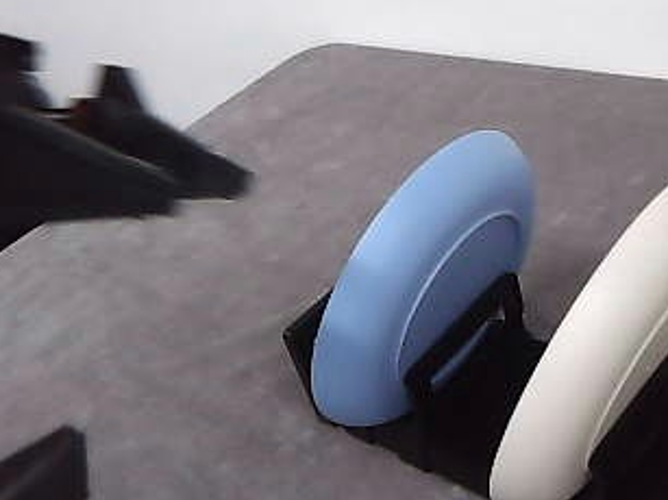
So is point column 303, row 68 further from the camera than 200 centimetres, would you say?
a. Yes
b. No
b. No
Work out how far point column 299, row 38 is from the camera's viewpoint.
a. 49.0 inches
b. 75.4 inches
a. 49.0 inches
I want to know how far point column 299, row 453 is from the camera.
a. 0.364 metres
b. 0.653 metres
b. 0.653 metres
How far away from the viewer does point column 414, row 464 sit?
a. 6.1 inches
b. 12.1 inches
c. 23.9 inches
c. 23.9 inches
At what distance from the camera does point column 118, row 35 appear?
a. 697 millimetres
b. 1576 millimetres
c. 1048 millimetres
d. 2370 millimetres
b. 1576 millimetres
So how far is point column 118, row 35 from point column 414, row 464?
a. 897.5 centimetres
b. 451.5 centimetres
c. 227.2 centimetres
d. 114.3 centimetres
d. 114.3 centimetres
